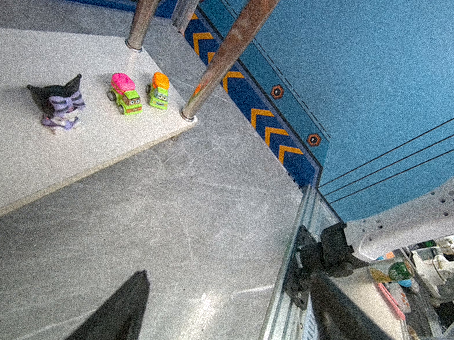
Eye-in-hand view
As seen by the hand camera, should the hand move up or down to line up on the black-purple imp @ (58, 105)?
up

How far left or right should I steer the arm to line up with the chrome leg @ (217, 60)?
left: 0.014 meters

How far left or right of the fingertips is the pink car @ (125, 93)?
left: 0.143 meters

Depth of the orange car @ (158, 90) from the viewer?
0.317 meters

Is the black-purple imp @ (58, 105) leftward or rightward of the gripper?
left

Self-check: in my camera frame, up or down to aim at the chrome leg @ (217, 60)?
up

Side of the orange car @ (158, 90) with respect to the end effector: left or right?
left

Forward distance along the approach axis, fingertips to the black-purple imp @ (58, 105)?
0.141 meters

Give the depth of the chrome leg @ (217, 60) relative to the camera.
0.292 meters

